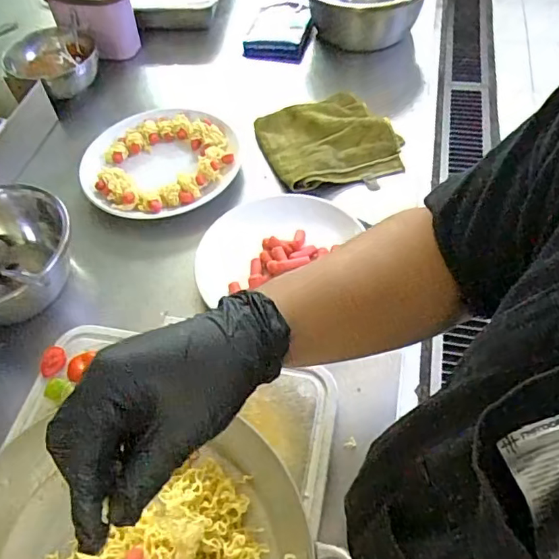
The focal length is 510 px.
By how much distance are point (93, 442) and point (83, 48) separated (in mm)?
1042

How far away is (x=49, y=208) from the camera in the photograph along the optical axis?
740 mm

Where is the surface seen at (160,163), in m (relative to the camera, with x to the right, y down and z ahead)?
(-0.201, -0.195, 0.851)

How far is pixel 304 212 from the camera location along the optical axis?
29.00 inches

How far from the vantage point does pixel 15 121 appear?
2.775 feet

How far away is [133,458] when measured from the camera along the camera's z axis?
0.24 metres

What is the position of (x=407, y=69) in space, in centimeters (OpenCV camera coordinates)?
(27.4, -45.2, 111.4)

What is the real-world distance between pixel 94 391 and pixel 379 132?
2.304 feet

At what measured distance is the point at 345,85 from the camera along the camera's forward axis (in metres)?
1.08

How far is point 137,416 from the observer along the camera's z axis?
0.24 metres

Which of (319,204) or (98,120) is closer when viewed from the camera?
(319,204)

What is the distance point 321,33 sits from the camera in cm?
99.0

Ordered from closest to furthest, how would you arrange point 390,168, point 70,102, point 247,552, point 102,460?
1. point 102,460
2. point 247,552
3. point 390,168
4. point 70,102

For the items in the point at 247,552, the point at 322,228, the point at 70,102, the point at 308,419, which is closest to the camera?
the point at 247,552

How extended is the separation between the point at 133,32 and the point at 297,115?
52.1cm

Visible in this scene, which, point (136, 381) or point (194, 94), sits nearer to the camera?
point (136, 381)

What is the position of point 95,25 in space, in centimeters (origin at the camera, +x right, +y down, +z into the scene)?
(-38.3, -52.9, 104.7)

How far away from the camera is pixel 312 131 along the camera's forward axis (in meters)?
0.84

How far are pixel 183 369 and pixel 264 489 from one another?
0.30m

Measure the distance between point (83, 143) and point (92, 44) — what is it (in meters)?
0.21

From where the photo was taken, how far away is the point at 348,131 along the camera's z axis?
2.721 feet

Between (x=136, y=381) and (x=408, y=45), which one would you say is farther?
(x=408, y=45)

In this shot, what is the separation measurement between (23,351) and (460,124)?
7.285 feet
